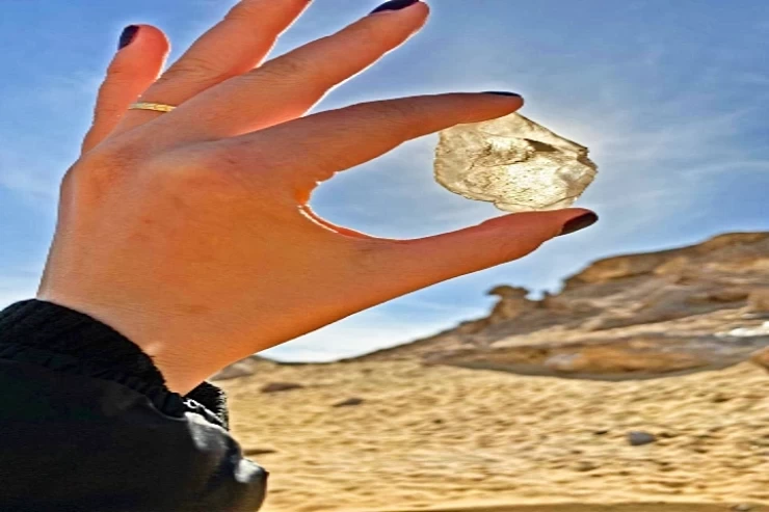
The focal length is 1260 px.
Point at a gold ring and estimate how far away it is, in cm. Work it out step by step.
Location: (152, 107)
Opposite edges: (128, 107), (176, 107)
Size in the image = 176 - 128 = 48 px
Physical size ≈ 1.5 cm
Distance = focal length * physical size / size in the image = 1260 * 1.5 / 48 = 39.4 cm
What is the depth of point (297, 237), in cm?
35.8
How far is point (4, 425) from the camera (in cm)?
30.4
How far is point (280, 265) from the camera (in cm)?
35.4
